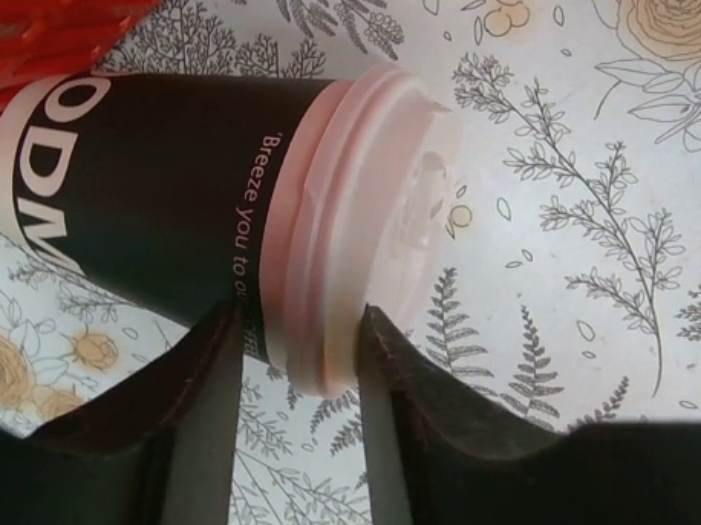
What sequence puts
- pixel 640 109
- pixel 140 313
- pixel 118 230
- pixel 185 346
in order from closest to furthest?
pixel 185 346 → pixel 118 230 → pixel 640 109 → pixel 140 313

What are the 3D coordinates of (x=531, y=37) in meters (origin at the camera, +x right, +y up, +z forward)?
(0.056, 0.069, 0.187)

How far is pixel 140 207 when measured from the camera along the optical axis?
14.5 centimetres

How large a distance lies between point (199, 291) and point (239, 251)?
0.059 ft

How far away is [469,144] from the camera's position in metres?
0.200

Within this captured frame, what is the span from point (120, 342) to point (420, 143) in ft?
0.548

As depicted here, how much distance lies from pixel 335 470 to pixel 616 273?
0.432ft

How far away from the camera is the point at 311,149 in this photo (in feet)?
0.431

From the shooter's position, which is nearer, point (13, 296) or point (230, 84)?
point (230, 84)

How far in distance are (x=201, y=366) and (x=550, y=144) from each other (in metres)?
0.142

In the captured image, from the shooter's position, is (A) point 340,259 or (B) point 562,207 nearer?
(A) point 340,259

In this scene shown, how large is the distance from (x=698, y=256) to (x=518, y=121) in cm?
7.2

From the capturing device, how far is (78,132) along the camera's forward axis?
0.156 meters

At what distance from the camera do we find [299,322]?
0.133 metres

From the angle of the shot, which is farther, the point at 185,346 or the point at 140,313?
the point at 140,313

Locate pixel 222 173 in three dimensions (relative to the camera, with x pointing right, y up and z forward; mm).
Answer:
(-30, 21, 137)

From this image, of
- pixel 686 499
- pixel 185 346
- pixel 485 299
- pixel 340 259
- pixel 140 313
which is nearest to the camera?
pixel 686 499

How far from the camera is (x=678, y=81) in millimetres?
185

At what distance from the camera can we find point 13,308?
25.0 cm

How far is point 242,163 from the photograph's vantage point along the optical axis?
0.445ft

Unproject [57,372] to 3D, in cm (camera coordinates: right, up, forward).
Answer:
(-13.0, -4.9, 25.7)

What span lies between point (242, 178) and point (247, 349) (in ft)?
0.147

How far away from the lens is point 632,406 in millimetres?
219
